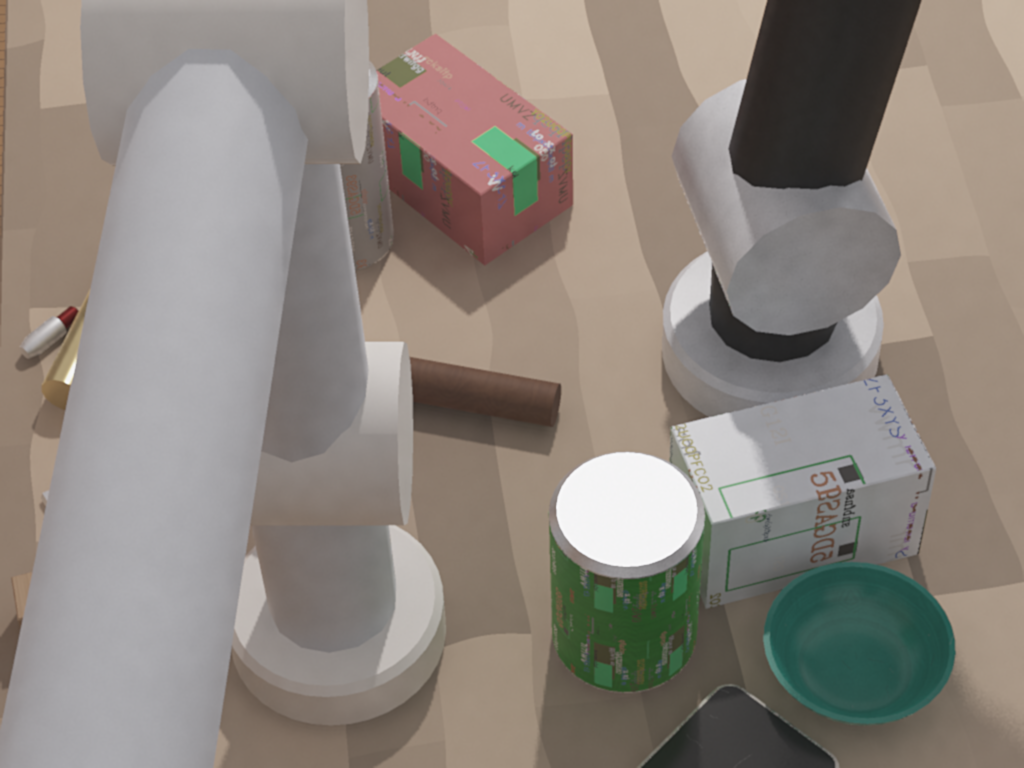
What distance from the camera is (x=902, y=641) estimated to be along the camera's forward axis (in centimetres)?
110.0

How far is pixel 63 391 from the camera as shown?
1.206 m

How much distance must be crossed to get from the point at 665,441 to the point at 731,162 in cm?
17.0

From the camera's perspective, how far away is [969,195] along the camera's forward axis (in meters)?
1.305

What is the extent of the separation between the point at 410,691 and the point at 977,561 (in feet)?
0.999

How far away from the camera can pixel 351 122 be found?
0.765m

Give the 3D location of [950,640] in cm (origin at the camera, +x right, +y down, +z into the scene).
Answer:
(21.6, 12.7, 107.4)

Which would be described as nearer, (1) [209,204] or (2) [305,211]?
(1) [209,204]

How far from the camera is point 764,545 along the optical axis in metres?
1.093

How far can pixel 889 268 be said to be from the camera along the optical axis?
3.668 feet

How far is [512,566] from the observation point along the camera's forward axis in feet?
3.753

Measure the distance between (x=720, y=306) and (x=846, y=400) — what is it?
101 mm

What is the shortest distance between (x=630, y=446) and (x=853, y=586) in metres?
0.154

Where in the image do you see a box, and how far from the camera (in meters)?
(805,486), 1.078 meters

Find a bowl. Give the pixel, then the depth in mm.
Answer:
[859, 643], 1103 mm

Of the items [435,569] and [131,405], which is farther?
[435,569]

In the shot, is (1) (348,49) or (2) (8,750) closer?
(2) (8,750)

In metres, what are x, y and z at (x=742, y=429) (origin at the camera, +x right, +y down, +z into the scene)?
(0.117, 0.023, 1.101)

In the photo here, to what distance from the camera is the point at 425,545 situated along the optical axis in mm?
1154
